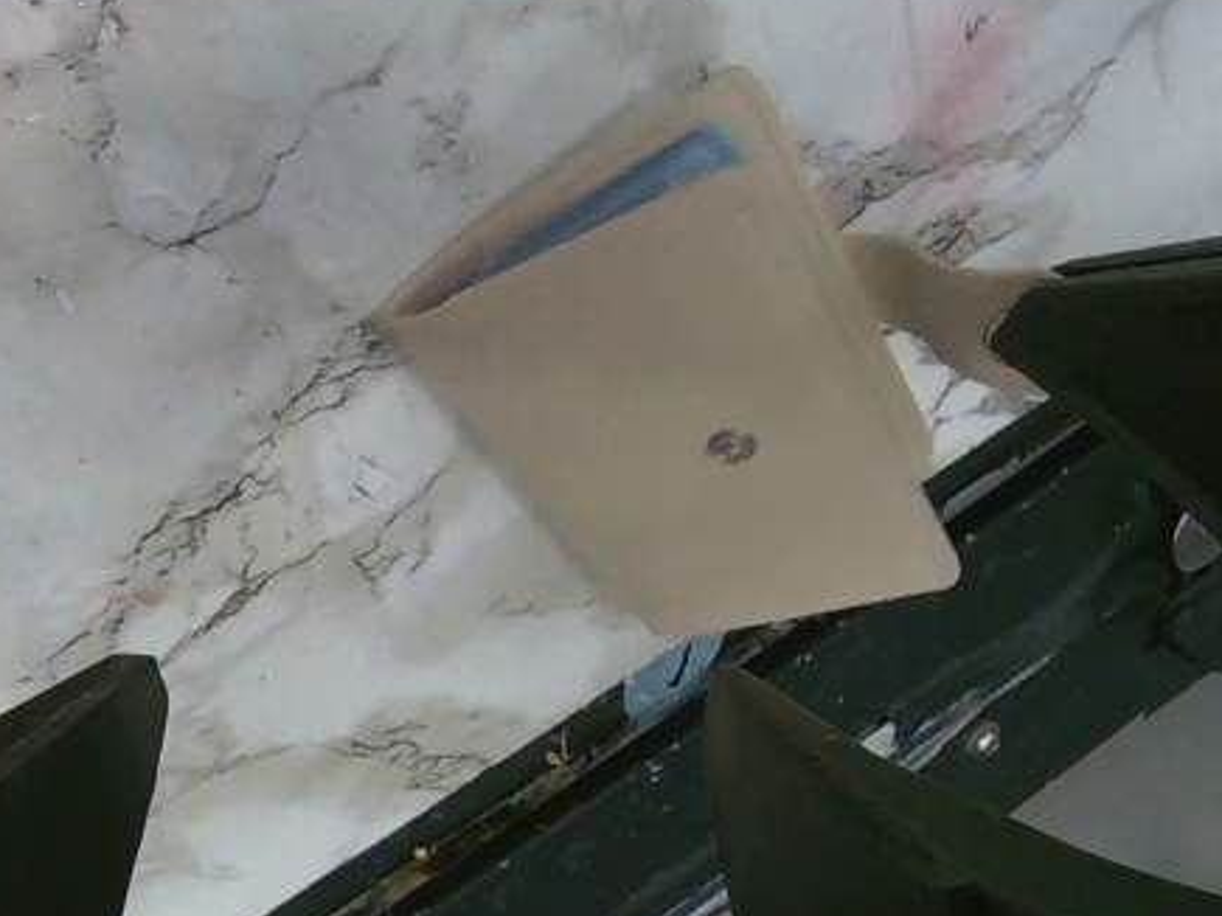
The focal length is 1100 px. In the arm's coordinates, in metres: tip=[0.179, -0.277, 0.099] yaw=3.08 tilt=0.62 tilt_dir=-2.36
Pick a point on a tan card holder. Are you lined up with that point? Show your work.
Tan card holder: at (675, 377)
Spot straight below the gripper: (253, 492)
Offset right in the image: about 0.071 m
Offset up in the image: about 0.024 m
Image right, in the arm's axes = (cos(yaw), sin(yaw)) = (cos(3.08), sin(3.08)) = (-0.998, 0.062)
Image up, in the arm's axes = (-sin(yaw), cos(yaw)) = (-0.062, -0.998)
Move = offset right * image right + offset up * image up = 0.071 * (-0.998, 0.062) + 0.024 * (-0.062, -0.998) = (-0.072, -0.020) m
Target = tip + move = (0.179, -0.277) + (-0.072, -0.020) = (0.107, -0.297) m
Distance to move = sqrt((-0.072)^2 + (-0.020)^2) = 0.075 m
Lined up (within 0.02 m)? 0.075 >= 0.02, so no
